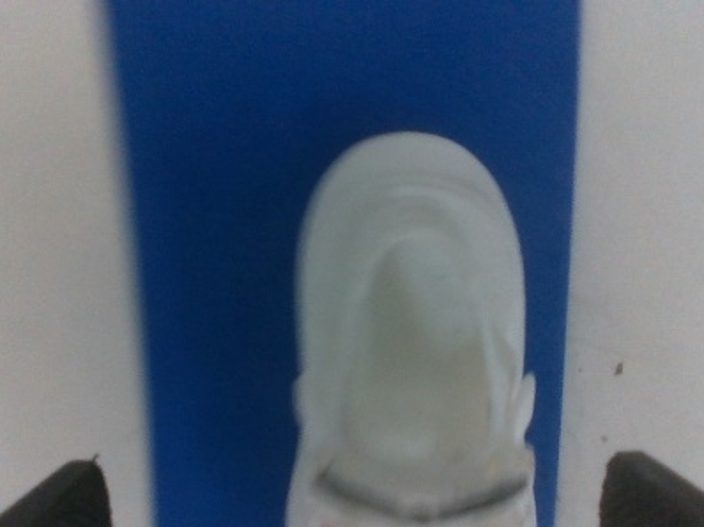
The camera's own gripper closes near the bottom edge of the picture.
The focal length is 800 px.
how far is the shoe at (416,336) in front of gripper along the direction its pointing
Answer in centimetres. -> 5.3
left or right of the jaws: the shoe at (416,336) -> right
